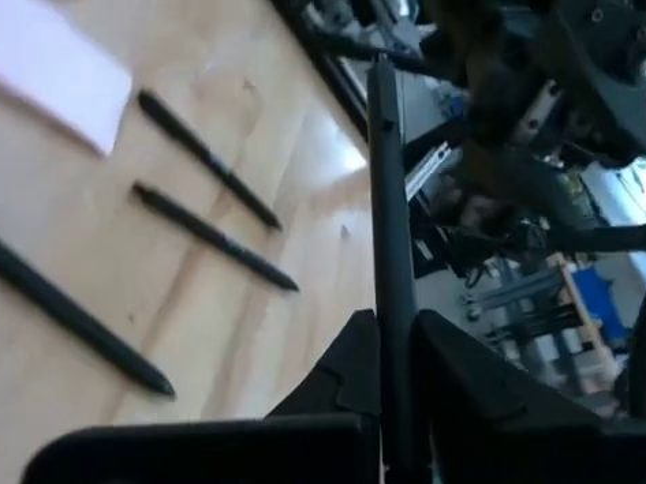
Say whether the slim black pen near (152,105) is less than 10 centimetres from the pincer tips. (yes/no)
No

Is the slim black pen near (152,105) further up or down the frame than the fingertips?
Up

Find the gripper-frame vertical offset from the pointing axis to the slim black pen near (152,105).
Up by 4.5 centimetres

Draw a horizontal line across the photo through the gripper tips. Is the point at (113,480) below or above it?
Below

